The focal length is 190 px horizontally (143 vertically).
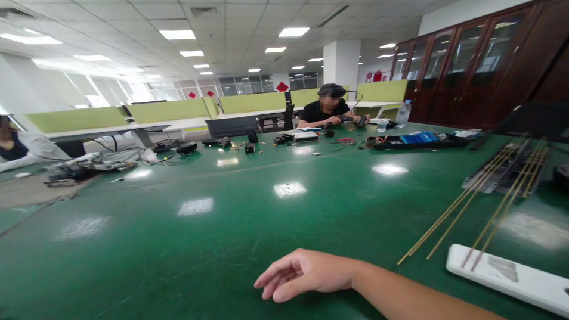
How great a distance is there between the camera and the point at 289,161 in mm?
888

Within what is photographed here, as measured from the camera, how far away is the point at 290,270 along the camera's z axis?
277mm

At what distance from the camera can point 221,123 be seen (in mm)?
1727

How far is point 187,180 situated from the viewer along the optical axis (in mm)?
783

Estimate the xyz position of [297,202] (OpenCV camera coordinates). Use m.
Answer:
(0.037, 0.165, 0.520)

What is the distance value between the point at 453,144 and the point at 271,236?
3.374 ft

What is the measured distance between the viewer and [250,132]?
130.4 centimetres

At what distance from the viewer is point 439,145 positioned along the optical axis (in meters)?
0.90

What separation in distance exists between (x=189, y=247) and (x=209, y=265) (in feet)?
0.28

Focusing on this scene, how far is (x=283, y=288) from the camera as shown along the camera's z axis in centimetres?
21.8

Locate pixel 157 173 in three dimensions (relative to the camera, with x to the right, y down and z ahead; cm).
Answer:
(-61.6, 9.1, 90.6)

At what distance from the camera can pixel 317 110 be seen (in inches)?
68.88

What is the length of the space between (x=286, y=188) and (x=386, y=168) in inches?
16.21

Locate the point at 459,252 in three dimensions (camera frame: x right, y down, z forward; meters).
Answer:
(0.300, 0.209, 0.288)

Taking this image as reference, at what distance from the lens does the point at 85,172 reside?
92.6 cm

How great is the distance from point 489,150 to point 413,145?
290mm
